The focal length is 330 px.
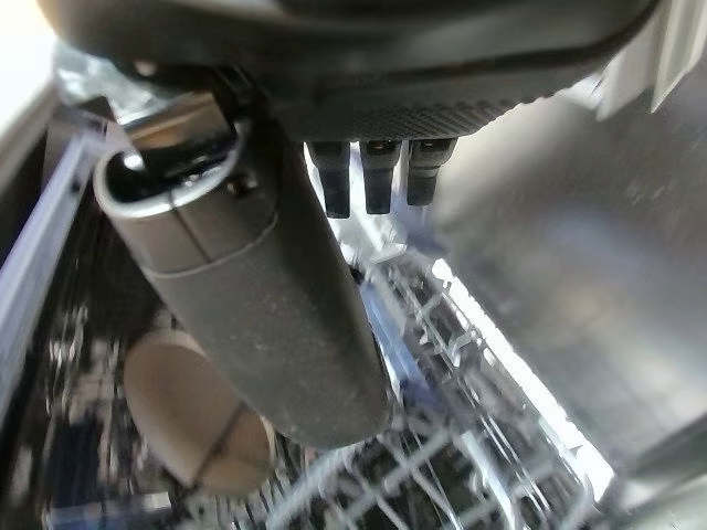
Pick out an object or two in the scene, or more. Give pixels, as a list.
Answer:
- tan round dish [198, 425]

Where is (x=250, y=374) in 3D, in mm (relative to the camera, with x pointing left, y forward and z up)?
(24, 78, -23)

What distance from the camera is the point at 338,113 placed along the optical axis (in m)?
0.061

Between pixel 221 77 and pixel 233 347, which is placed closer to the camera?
pixel 221 77

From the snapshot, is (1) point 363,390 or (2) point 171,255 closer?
(2) point 171,255

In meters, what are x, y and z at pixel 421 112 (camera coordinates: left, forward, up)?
(-0.013, 0.062, 0.030)

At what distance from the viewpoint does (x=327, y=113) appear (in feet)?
0.198

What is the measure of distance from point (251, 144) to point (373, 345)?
6.0 centimetres

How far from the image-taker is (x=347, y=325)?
0.078 m

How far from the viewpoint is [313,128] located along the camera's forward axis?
66mm

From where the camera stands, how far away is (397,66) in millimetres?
49

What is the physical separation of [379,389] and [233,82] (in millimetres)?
81

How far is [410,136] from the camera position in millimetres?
74

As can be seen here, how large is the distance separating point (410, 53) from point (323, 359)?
0.199ft

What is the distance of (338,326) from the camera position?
2.98 inches

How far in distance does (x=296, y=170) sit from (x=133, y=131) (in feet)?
0.084

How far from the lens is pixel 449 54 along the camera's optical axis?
0.046 metres
